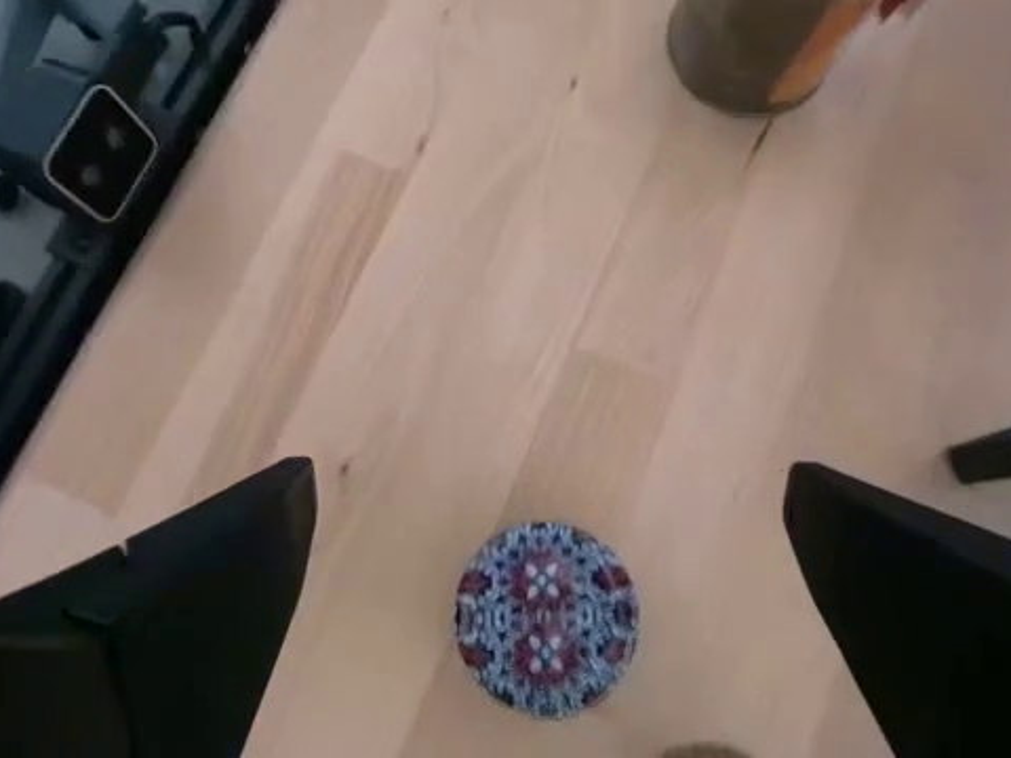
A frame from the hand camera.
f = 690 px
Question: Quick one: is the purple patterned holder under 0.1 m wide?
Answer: Yes.

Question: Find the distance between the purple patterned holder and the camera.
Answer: The camera is 0.226 m from the purple patterned holder.

